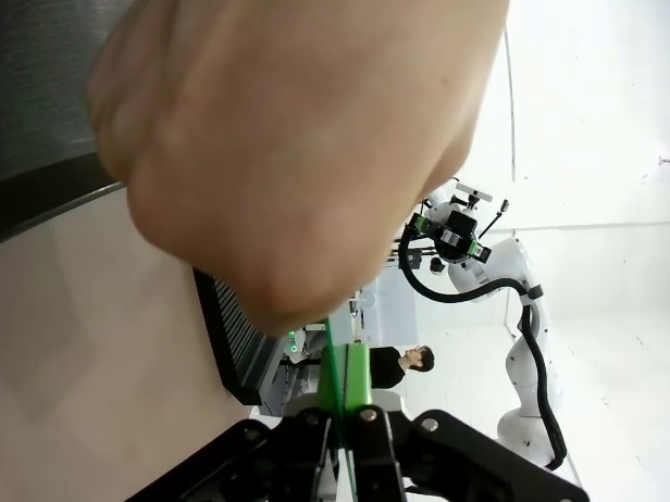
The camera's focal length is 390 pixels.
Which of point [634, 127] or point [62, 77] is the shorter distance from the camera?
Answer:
Point [62, 77]
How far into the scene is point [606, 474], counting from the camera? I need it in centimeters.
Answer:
243.9 cm
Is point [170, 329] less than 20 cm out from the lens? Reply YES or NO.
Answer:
NO
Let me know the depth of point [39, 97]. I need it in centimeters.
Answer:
19.3 cm
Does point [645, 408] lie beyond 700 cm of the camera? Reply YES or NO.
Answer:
NO
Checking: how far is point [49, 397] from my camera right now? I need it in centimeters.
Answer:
19.7 cm
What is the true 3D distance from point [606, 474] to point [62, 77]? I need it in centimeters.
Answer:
396.2 cm
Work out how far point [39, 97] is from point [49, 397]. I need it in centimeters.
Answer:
19.7 cm
